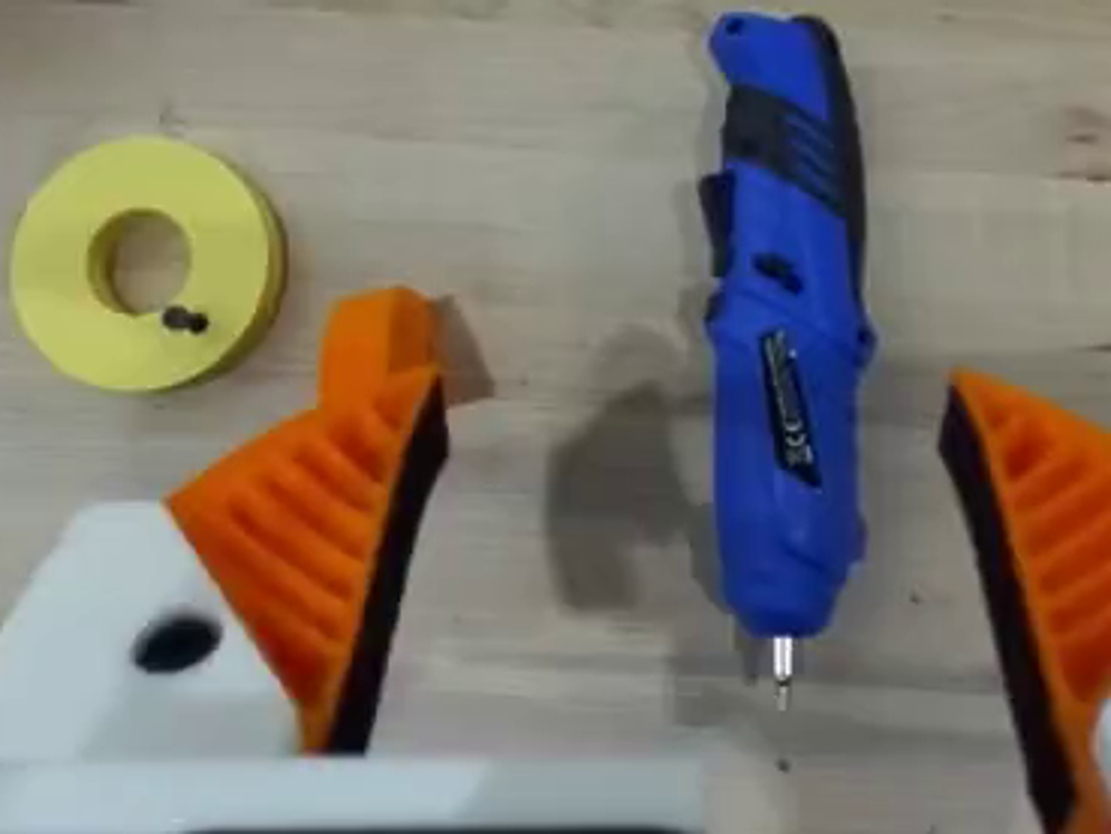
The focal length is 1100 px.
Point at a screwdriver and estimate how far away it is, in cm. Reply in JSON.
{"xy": [781, 332], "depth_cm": 34.8}
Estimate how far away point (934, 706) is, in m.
0.379
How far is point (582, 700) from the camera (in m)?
0.380
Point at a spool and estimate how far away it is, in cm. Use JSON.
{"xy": [152, 260], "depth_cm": 39.3}
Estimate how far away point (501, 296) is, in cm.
39.4
